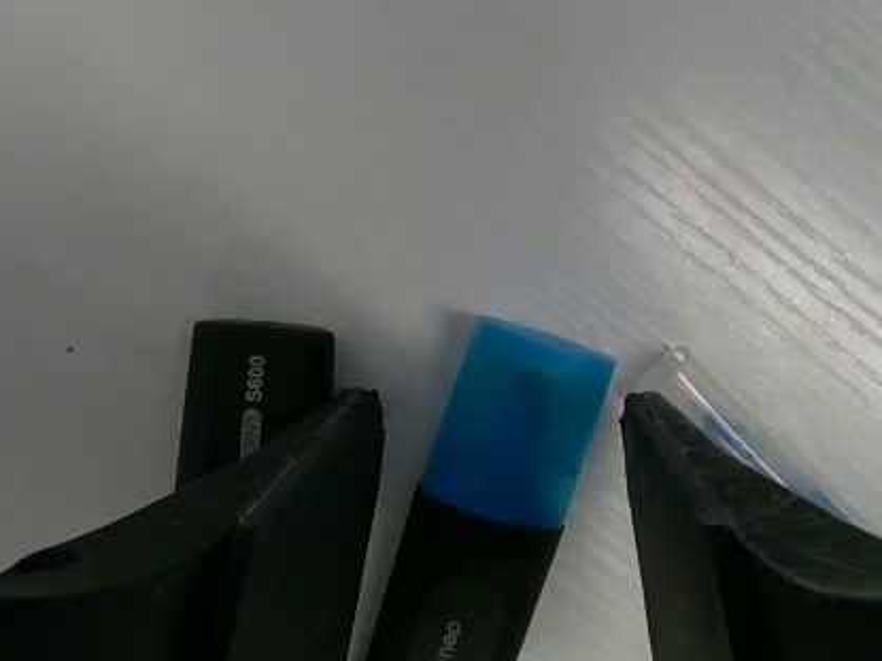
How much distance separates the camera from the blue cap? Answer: 143 millimeters
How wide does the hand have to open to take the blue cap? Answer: 25 millimeters
